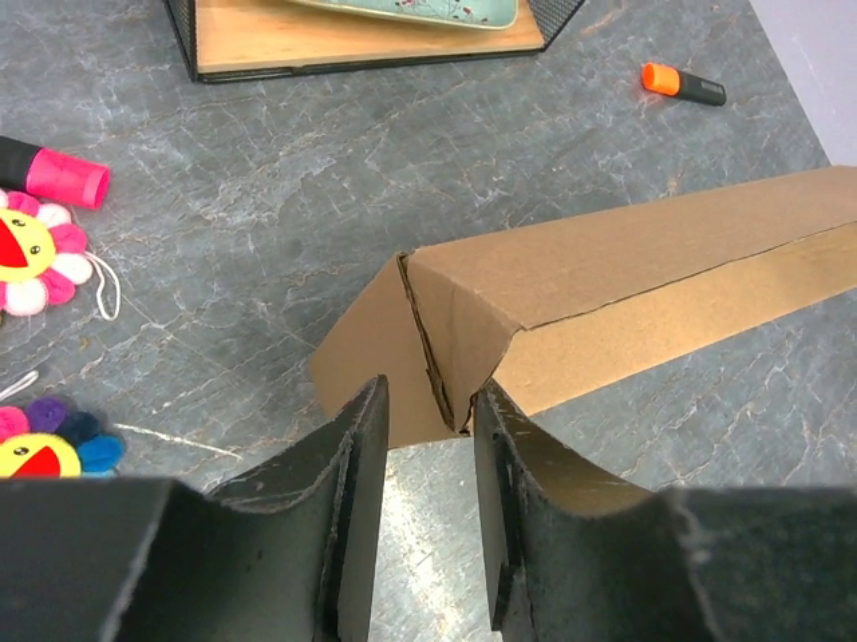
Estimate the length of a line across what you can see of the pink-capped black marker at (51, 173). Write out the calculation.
Actual size ~ 2.6 cm
Edge pixels: (45, 197), (57, 151)
Size in pixels = sqrt((57 - 45)**2 + (197 - 151)**2) = 48 px
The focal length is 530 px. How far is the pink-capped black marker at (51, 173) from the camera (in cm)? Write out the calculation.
Depth = focal length * actual size / size in pixels = 530 * 2.6 / 48 = 28.7 cm
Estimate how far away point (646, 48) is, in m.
0.525
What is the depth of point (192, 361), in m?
0.299
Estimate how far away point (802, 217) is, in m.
0.214
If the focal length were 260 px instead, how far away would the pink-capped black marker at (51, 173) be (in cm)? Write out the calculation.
Depth = focal length * actual size / size in pixels = 260 * 2.6 / 48 = 14.1 cm
